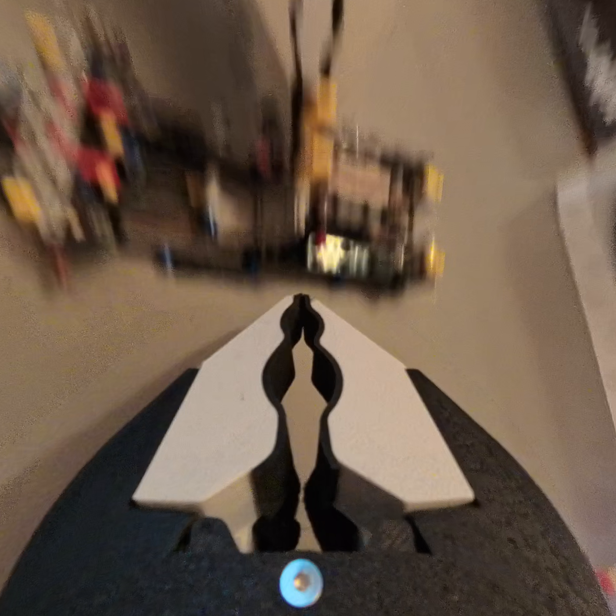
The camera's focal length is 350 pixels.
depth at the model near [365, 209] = 17.3cm
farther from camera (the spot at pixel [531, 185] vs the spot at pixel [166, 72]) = The spot at pixel [531, 185]
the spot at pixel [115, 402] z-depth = 14.3cm
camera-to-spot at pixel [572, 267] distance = 29.7cm
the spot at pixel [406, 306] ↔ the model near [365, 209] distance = 7.2cm
